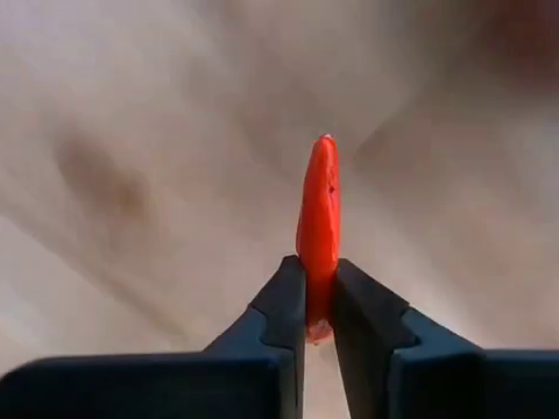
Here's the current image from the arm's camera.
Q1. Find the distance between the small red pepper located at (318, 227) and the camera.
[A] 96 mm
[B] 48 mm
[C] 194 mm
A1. A

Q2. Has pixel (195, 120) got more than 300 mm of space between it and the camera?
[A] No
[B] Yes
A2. A

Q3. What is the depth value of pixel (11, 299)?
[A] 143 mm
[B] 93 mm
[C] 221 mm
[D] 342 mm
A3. A

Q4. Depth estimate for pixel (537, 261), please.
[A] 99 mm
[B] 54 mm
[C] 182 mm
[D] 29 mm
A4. C

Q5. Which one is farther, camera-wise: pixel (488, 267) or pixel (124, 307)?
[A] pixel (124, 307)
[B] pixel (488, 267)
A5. B

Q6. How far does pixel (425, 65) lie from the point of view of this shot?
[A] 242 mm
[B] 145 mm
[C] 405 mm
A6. B

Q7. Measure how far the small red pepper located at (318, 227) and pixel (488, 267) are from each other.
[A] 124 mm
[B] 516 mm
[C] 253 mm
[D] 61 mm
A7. A

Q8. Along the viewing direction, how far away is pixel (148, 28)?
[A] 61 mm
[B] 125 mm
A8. B

